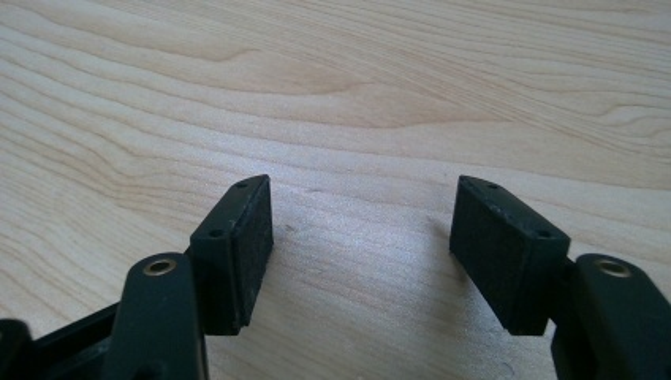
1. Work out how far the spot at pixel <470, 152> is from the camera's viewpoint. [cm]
about 12.6 cm
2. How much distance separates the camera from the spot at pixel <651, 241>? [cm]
about 10.9 cm
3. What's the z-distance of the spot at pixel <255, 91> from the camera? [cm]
about 14.0 cm
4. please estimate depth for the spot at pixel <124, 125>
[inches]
about 5.2 in
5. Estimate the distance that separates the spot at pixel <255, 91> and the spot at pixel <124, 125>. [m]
about 0.052 m
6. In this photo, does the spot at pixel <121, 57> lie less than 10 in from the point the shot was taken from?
yes
